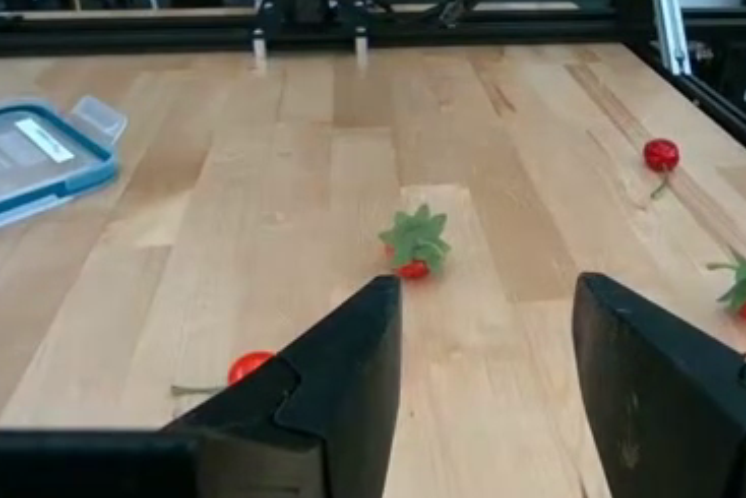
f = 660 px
Q1. What is the projected distance from the fingertips to the small round red toy berry at x=659, y=149 along the approach direction (mm)? Leave out the unit.
A1. 371

Q2. Right or left: which way to slide the gripper toward the small round red toy berry at x=659, y=149?
A2. right

